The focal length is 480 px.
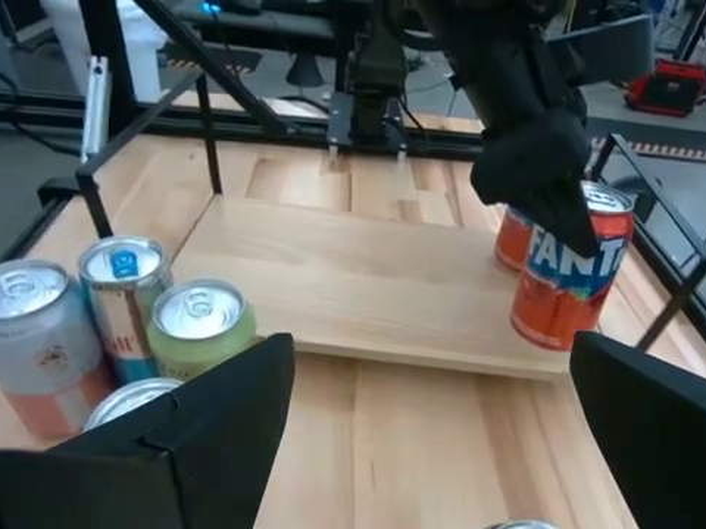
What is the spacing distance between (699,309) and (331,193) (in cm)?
46.6

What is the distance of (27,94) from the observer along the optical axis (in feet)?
2.44

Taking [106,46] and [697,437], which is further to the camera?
[106,46]

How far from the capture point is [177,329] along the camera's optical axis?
295 millimetres

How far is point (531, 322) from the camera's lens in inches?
13.93

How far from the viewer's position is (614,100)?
3429 millimetres

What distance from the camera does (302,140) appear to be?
0.74 metres

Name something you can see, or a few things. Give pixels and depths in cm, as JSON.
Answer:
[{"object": "shelf", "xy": [366, 294], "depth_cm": 43.9}, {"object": "orange soda can", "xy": [565, 288], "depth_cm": 32.4}]

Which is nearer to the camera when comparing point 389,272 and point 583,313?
point 583,313

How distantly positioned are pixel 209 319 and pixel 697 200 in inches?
114.79

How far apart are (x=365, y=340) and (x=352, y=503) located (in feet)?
0.40

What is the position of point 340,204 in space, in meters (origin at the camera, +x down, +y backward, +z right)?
(-0.078, -0.632, -0.015)

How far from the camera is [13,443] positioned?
0.36 m

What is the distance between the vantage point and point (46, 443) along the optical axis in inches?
14.06

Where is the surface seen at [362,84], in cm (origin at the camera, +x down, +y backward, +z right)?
(-26.2, -69.6, 1.5)

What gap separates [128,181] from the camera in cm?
63.0

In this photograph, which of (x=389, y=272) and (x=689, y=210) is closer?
(x=389, y=272)

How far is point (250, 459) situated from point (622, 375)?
68 mm
